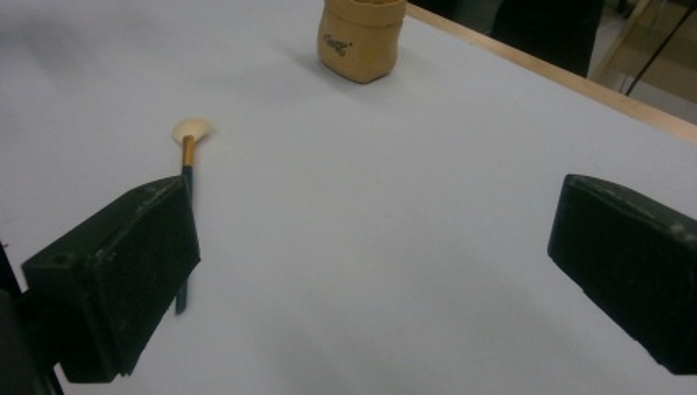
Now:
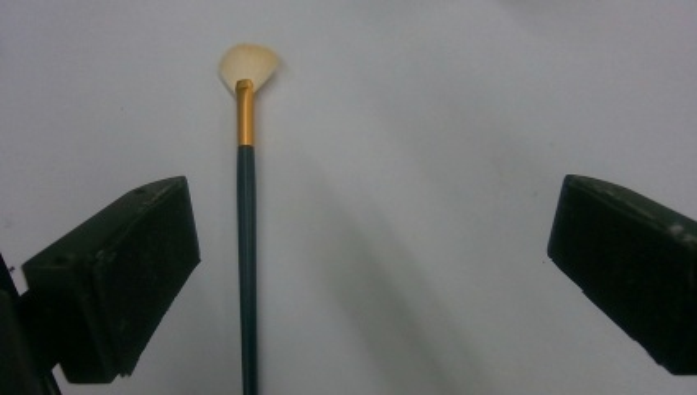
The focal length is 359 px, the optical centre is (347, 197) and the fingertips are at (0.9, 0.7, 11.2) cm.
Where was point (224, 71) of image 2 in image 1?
[175, 132]
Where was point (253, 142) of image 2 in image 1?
[193, 169]
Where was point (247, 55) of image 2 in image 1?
[191, 123]
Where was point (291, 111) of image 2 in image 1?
[219, 152]
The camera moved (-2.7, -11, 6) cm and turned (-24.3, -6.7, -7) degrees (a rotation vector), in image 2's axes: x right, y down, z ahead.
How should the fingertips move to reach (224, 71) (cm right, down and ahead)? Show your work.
In image 1: (175, 132)
Lens distortion: small
Without the rotation = (175, 132) rotated by (24.3, 6.7, 7) degrees = (216, -64)
Shift in y = -64 - 71 = -135 px
Pixels from centre = -64 - 197 = -261 px
Depth = (focal length * move down - pixels from centre * move ahead) / shift = (359 * (-11) - (-261) * 6) / (-135) = (-3949 - (-1566)) / (-135) = -2383 / (-135) = 17.7 cm
Right of the camera = (x - centre x) * depth / focal length = (224 - 347) * 17.7 / 359 = -6.1 cm
Down from the camera = (y - centre y) * depth / focal length = (71 - 197) * 17.7 / 359 = -6.2 cm
Offset = (right, down, depth) - fingertips = (-6.1, -6.2, 17.7) - (0.9, 0.7, 11.2) = (-7.0, -6.9, 6.5) cm
Between the fingers? no
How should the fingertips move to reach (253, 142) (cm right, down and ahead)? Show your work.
In image 1: (193, 169)
Lens distortion: small
Without the rotation = (193, 169) rotated by (24.3, 6.7, 7) degrees = (238, -14)
Shift in y = -14 - 142 = -156 px
Pixels from centre = -14 - 197 = -211 px
Depth = (focal length * move down - pixels from centre * move ahead) / shift = (359 * (-11) - (-211) * 6) / (-156) = (-3949 - (-1266)) / (-156) = -2683 / (-156) = 17.2 cm
Right of the camera = (x - centre x) * depth / focal length = (253 - 347) * 17.2 / 359 = -4.5 cm
Down from the camera = (y - centre y) * depth / focal length = (142 - 197) * 17.2 / 359 = -2.6 cm
Offset = (right, down, depth) - fingertips = (-4.5, -2.6, 17.2) - (0.9, 0.7, 11.2) = (-5.4, -3.3, 6.0) cm
Between the fingers? no
